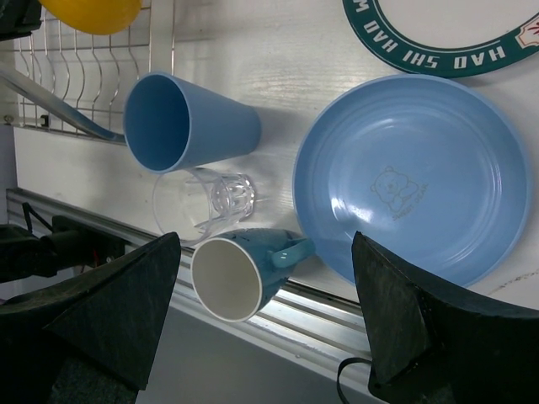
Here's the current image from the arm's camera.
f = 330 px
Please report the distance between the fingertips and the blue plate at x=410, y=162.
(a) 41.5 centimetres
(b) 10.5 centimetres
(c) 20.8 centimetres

c

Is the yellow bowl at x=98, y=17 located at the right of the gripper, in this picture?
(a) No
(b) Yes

a

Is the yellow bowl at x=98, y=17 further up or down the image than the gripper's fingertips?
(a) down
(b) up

b

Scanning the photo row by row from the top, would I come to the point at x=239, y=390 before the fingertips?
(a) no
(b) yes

a

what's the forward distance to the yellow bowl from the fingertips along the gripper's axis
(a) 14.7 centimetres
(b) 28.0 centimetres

b

